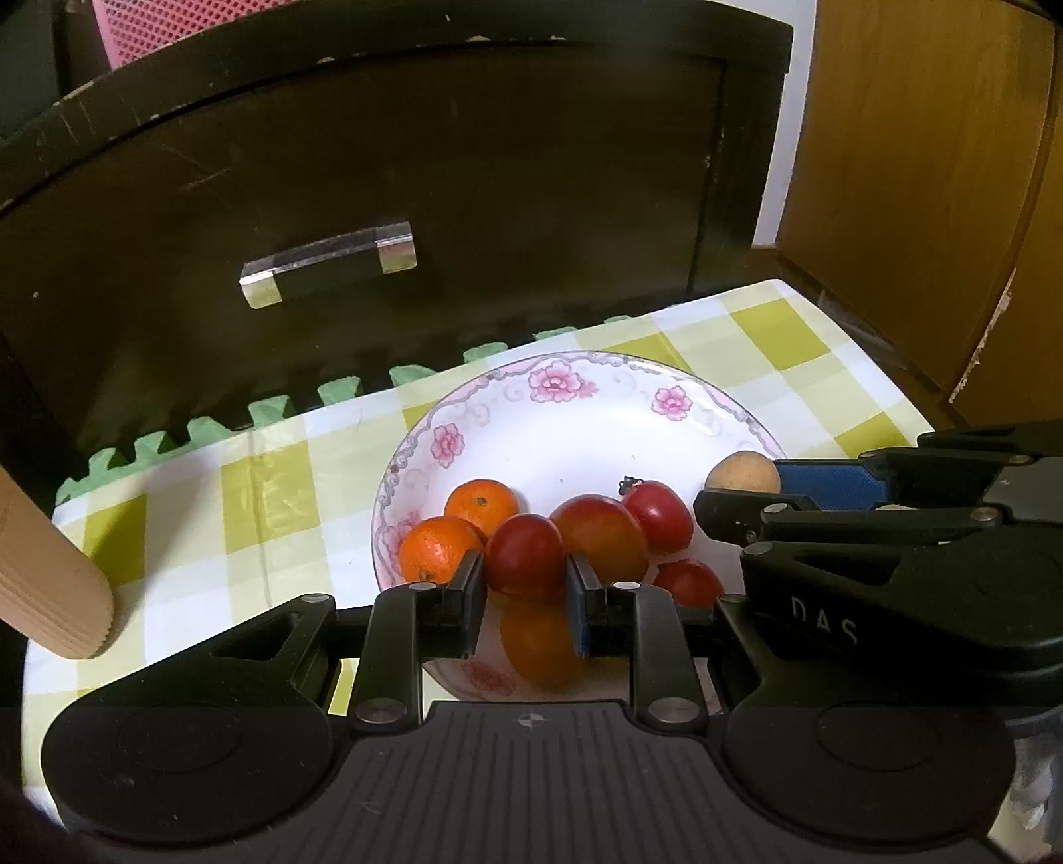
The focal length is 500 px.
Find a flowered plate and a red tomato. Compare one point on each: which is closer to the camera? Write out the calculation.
Flowered plate: pixel (559, 427), depth ≈ 25.2 cm
Red tomato: pixel (662, 514), depth ≈ 20.0 cm
Compare the depths: 20.0 < 25.2
Closer: red tomato
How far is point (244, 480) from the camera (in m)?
0.24
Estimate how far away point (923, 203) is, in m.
0.47
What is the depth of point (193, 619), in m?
0.19
